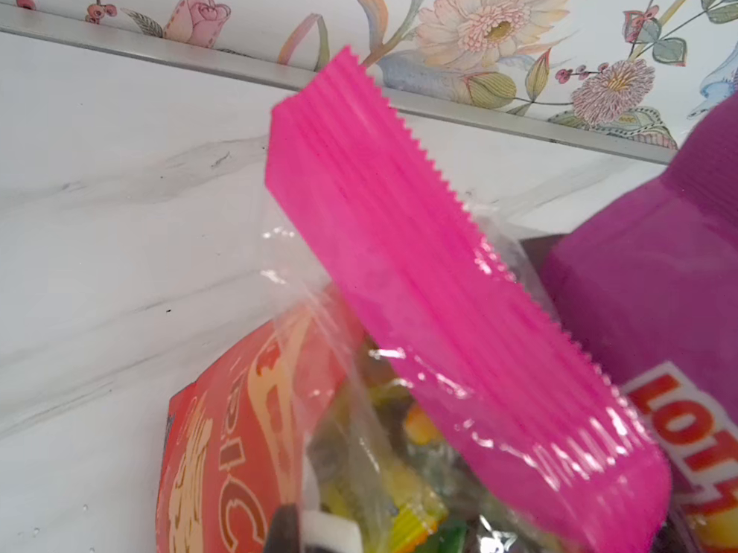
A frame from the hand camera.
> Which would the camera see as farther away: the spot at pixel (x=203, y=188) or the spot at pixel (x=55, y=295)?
the spot at pixel (x=203, y=188)
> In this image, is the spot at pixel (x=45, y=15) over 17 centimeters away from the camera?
yes
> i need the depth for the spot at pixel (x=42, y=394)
about 28.9 centimeters
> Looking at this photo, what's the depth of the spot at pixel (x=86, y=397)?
about 29.9 centimeters
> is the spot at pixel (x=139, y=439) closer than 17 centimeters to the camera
no
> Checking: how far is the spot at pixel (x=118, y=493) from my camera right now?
about 29.1 centimeters
